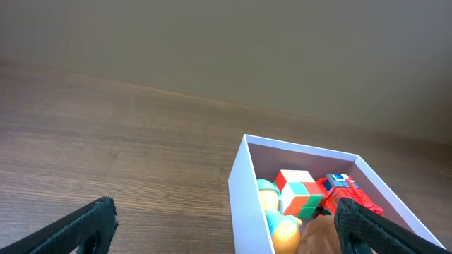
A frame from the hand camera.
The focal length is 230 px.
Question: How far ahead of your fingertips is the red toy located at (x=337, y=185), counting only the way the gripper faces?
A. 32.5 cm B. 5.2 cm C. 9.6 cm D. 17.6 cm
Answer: D.

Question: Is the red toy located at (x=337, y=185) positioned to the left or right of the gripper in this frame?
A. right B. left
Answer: A.

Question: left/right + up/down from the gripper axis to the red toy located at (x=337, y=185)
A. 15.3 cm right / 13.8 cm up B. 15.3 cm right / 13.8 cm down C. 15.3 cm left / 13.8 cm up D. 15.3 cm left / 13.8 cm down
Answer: B.

